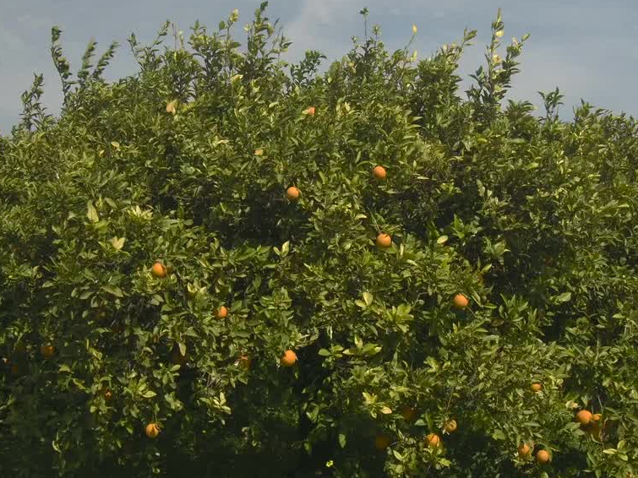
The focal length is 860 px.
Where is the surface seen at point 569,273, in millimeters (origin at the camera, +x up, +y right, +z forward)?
(-246, 1791, 6228)

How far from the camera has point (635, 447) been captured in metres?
6.02

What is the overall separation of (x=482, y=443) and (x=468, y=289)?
1.51 metres

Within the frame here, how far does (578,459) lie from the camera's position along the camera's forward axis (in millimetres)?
6578

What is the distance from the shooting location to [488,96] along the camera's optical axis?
6.84m

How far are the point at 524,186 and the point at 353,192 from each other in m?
1.30

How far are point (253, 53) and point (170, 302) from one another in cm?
260

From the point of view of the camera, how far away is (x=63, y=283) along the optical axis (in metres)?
5.19

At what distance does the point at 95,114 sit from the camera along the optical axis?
7586 millimetres

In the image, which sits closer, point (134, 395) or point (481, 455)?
point (134, 395)

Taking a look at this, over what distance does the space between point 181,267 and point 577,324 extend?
2983 millimetres

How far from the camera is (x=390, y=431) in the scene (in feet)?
18.5

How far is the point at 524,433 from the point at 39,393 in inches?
132

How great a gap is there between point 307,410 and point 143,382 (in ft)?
4.11

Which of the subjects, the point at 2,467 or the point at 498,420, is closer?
the point at 498,420

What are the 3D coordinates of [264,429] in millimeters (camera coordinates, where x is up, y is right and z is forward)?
(-1396, -396, 6280)

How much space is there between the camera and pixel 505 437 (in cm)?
548

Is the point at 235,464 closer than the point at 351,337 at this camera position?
No

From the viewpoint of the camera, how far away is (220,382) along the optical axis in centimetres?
529

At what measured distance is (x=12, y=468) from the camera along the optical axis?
6.70m

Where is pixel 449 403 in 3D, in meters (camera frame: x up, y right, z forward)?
(-1.05, 0.84, 5.52)
